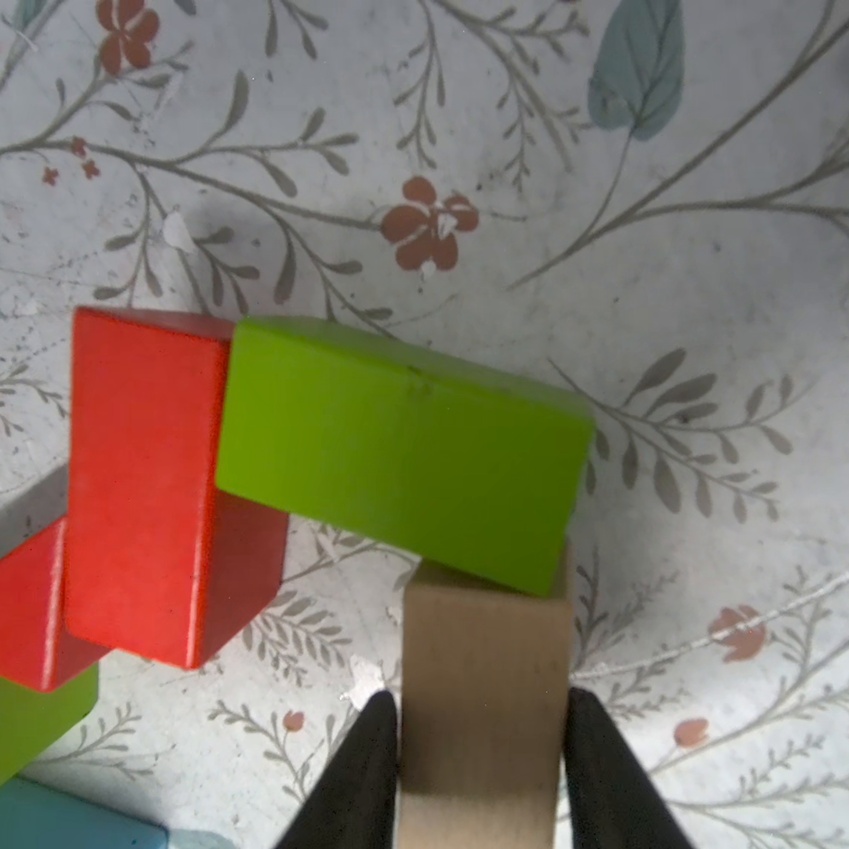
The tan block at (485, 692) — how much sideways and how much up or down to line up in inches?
0.0 inches to the left, 0.6 inches up
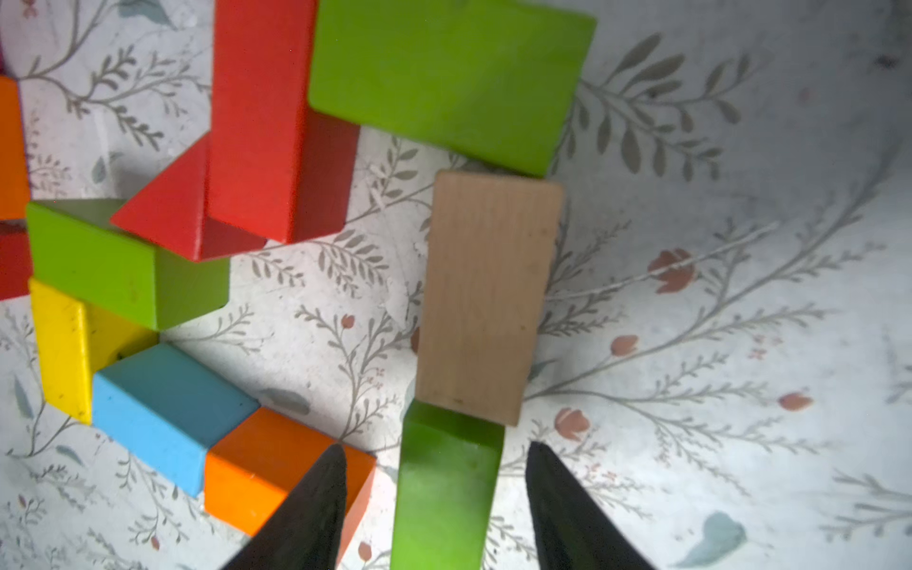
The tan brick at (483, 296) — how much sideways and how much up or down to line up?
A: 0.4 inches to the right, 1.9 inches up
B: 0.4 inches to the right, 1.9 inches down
A: 0.4 inches to the right, 1.9 inches up
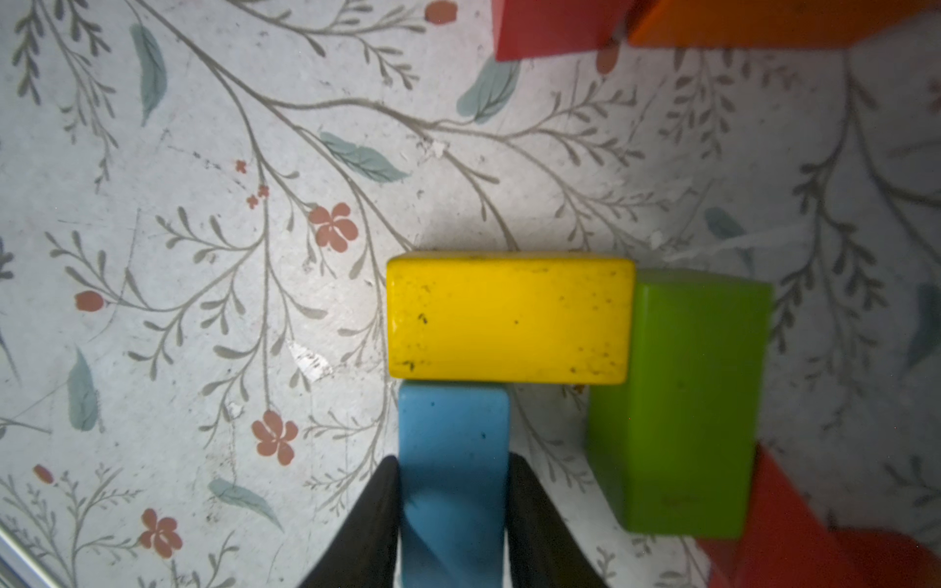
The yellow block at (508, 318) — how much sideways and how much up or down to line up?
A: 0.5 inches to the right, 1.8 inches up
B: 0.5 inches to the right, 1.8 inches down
A: 0.5 inches to the right, 1.8 inches up
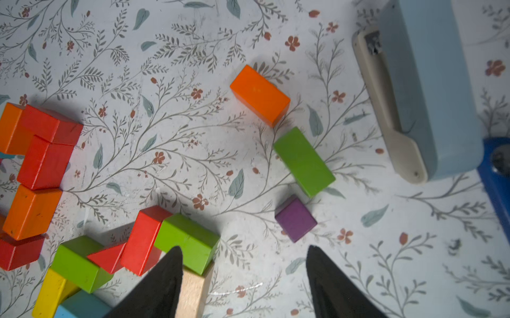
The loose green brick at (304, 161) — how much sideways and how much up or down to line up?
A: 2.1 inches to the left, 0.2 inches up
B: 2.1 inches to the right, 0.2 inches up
B: 2.1 inches to the right, 0.2 inches up
